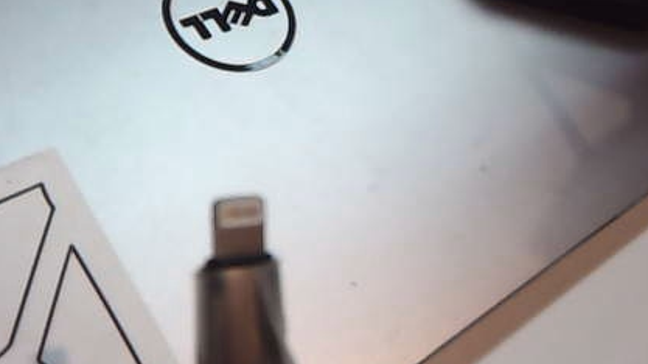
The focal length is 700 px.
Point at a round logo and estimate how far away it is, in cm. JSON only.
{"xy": [229, 16], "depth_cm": 21.4}
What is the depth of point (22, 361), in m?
0.155
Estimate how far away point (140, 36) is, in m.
0.202
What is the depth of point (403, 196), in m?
0.202
